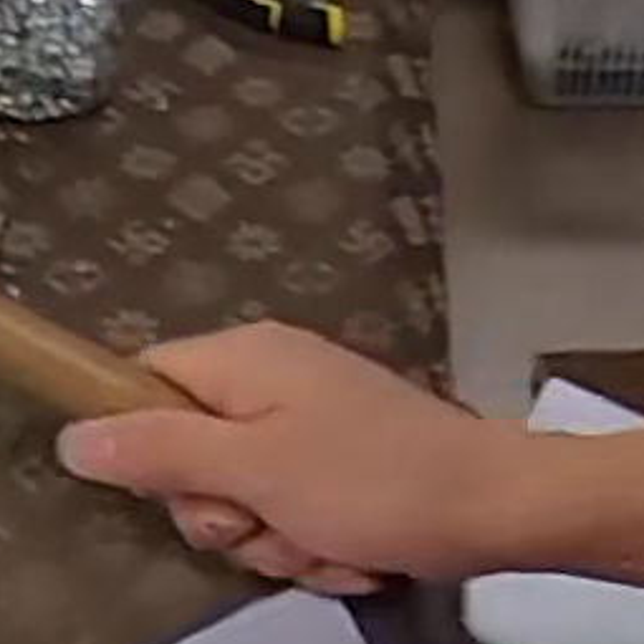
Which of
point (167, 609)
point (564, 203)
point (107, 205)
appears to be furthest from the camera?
point (564, 203)

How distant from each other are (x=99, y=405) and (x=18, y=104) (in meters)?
0.23

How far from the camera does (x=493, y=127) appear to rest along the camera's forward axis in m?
1.67

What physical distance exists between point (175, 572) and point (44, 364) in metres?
0.10

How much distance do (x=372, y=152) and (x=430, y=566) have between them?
0.784 feet

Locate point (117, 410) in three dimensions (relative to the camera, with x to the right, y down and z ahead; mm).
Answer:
(-62, 27, 458)

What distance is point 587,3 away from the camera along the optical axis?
1662 mm

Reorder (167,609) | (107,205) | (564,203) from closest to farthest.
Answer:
1. (167,609)
2. (107,205)
3. (564,203)

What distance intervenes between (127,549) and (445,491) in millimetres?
128

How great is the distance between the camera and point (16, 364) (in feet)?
1.49

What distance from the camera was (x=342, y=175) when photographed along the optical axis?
0.62 metres

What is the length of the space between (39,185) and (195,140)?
6.9 cm

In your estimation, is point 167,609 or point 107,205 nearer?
point 167,609

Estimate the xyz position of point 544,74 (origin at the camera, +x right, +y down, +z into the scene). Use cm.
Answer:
(25.6, -28.5, 168.3)

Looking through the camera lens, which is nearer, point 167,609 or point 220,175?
point 167,609

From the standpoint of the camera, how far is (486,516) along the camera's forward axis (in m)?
0.44

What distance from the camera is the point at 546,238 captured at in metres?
1.66

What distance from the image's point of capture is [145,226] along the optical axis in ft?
2.00

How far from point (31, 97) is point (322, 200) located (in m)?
0.14

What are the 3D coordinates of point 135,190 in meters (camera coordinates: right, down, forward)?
(-0.077, -0.055, 0.623)

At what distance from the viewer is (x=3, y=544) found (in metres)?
0.52

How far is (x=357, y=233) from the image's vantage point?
1.977 feet
